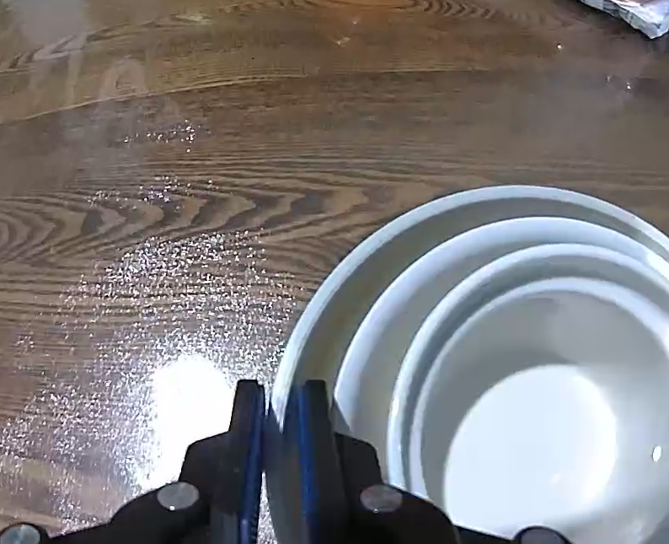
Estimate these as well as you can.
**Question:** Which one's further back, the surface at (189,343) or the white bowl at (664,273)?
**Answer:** the surface at (189,343)

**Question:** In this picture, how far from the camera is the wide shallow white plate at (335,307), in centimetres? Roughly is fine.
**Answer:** about 13 centimetres

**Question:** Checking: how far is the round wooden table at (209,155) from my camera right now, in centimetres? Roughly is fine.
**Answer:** about 24 centimetres

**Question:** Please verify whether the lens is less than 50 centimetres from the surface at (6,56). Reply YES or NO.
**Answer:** YES

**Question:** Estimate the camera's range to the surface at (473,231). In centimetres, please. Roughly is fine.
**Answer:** about 13 centimetres

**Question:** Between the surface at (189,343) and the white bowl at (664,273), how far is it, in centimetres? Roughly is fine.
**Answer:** about 17 centimetres

